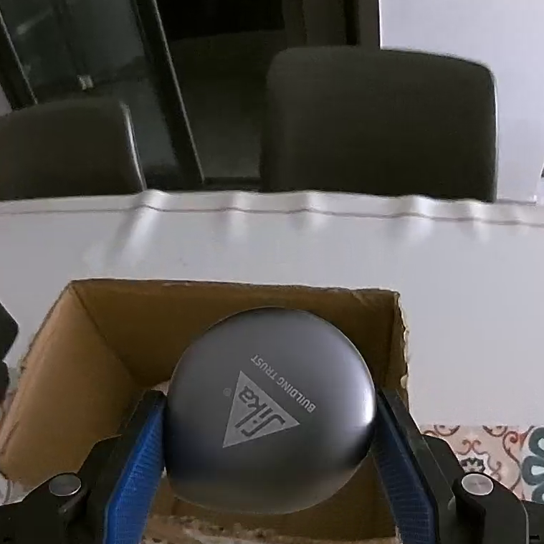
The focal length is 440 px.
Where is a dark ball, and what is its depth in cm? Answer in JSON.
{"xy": [269, 424], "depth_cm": 10.0}
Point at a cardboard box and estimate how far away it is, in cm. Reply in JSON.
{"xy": [110, 340], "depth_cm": 34.8}
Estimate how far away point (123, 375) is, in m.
0.375
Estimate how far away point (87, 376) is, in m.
0.322
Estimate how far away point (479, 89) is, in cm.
56.4
